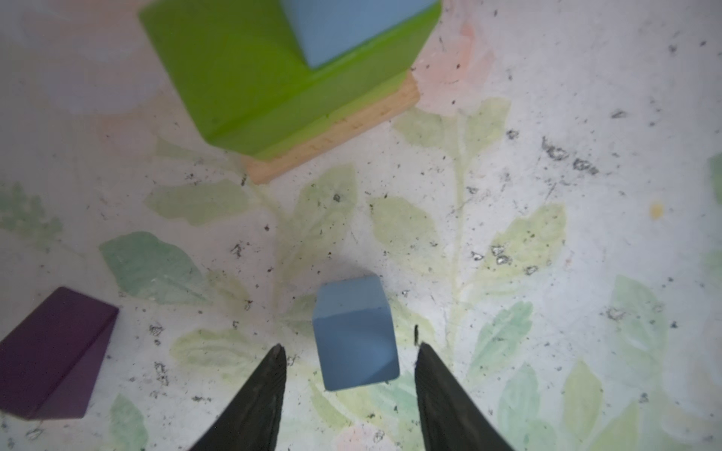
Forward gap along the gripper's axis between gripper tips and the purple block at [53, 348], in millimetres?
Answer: 12mm
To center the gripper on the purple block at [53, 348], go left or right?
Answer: Left
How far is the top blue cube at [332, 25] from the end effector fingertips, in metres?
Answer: 0.097m
